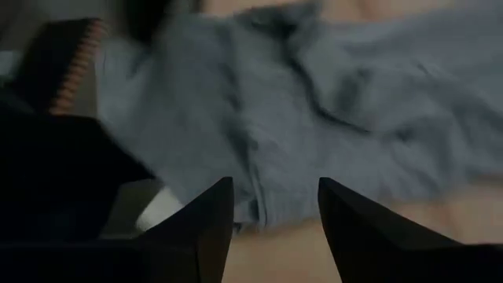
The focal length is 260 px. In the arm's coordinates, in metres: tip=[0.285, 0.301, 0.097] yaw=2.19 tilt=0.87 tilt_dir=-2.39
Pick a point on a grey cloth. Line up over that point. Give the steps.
Grey cloth: pixel (277, 98)
Where the gripper would land: (284, 229)
Offset right in the image ≈ 0.000 m
Offset up in the image ≈ 0.115 m
Image right, in the arm's axes = (cos(yaw), sin(yaw)) = (cos(2.19), sin(2.19)) = (-0.580, 0.814)
Image up, in the arm's axes = (-sin(yaw), cos(yaw)) = (-0.814, -0.580)
Move = offset right × image right + offset up × image up = 0.000 × (-0.580, 0.814) + 0.115 × (-0.814, -0.580) = (-0.094, -0.067) m
Target = tip + move = (0.285, 0.301) + (-0.094, -0.067) = (0.191, 0.234) m
Length of the move = √((-0.094)² + (-0.067)²) = 0.115 m
Lined up already (within 0.02 m)? 0.115 ≥ 0.02, so no
